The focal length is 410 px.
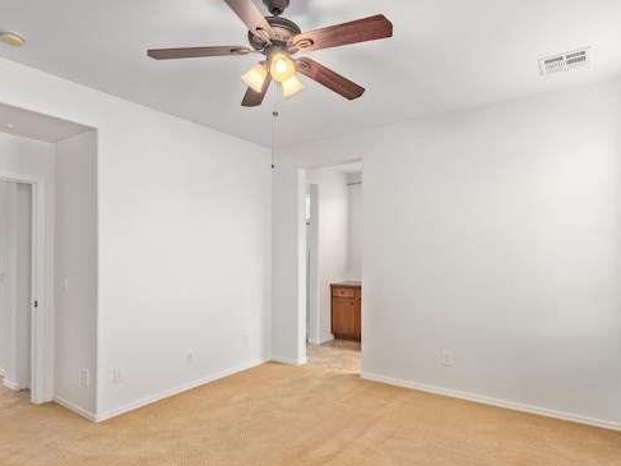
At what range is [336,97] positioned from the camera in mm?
3480

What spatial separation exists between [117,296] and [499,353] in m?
3.33

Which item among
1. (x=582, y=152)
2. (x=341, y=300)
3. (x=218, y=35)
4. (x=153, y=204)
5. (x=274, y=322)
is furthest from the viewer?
(x=341, y=300)

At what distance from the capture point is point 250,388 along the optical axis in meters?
4.02

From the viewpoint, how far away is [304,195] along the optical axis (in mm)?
5071

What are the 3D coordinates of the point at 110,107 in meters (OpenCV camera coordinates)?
(-1.67, -1.04, 3.49)

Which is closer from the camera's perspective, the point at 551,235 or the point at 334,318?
the point at 551,235

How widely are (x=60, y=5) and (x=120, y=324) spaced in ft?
7.81

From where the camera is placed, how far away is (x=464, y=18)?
232cm

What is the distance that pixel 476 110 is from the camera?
12.2ft

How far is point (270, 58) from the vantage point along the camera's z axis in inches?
83.9

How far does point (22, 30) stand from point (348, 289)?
468 centimetres

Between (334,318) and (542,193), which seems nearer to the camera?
(542,193)

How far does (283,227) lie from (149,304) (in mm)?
1885

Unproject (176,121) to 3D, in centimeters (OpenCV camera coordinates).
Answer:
(-129, -107, 404)

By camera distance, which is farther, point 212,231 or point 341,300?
point 341,300

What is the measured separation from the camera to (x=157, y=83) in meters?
3.24

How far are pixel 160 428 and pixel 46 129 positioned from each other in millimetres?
2562

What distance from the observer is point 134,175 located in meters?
3.66

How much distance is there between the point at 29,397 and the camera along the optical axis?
12.6 feet

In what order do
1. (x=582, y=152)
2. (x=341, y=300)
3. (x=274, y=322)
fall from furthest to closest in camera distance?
(x=341, y=300), (x=274, y=322), (x=582, y=152)

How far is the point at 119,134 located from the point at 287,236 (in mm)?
2197

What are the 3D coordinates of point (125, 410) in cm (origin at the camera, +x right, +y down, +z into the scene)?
(-157, 151, 349)
